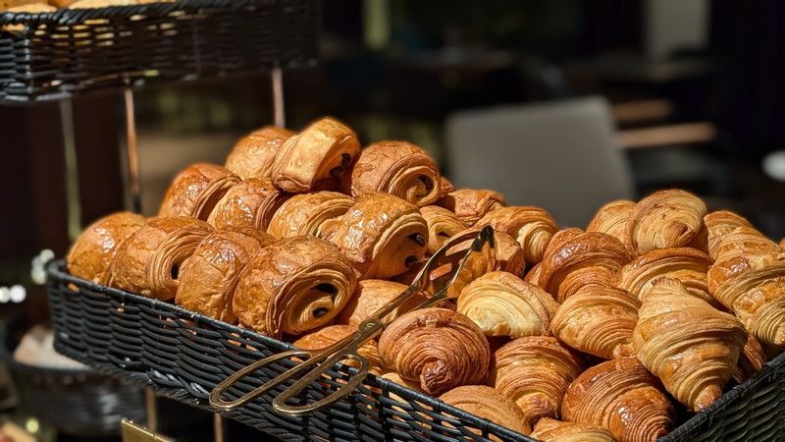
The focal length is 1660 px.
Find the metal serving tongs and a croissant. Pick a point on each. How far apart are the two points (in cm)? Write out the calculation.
Metal serving tongs: pixel (322, 360), depth ~ 104.4 cm
Croissant: pixel (687, 343), depth ~ 101.0 cm
Difference across the image ~ 22.4 cm
Depth difference = 104.4 - 101.0 = 3.4 cm
Straight-line distance = sqrt(difference across the image**2 + depth difference**2) = sqrt(22.4**2 + 3.4**2) = 22.7 cm
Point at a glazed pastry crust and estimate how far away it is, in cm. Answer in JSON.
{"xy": [293, 287], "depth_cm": 109.0}
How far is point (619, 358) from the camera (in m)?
1.05
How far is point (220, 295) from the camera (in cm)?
114.1
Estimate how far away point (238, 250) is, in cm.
114.5
